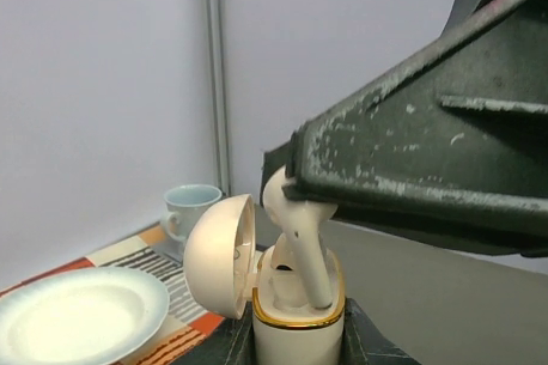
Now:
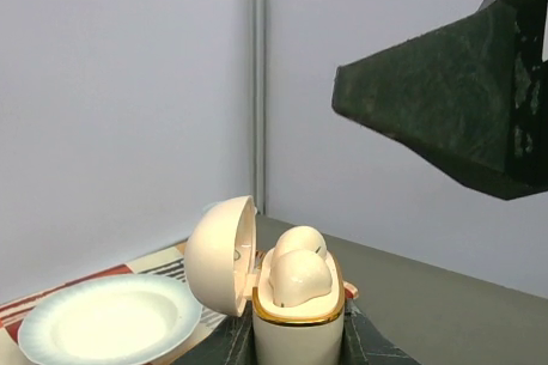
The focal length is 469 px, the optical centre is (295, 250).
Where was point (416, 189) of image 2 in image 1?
hidden
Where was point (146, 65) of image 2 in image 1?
[93, 43]
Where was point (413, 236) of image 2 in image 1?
hidden
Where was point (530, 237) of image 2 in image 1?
hidden
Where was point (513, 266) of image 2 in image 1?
hidden
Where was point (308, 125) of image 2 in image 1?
[269, 100]
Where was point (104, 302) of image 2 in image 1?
[65, 299]
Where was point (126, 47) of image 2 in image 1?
[68, 24]
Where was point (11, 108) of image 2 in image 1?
out of view
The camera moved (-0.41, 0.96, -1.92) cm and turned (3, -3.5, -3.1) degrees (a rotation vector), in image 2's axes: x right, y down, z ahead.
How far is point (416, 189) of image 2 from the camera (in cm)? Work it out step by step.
In image 1: hidden, so can't triangulate
Estimated depth ≈ 83.8 cm
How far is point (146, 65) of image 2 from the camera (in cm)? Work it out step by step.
In image 1: (93, 43)
Lens distortion: small
With the camera's turn undone = (93, 43) rotated by (-3, 3.5, 3.1) degrees = (140, 67)
Shift in x = 140 - 146 = -6 px, too small to triangulate
Estimated depth ≈ 74.1 cm
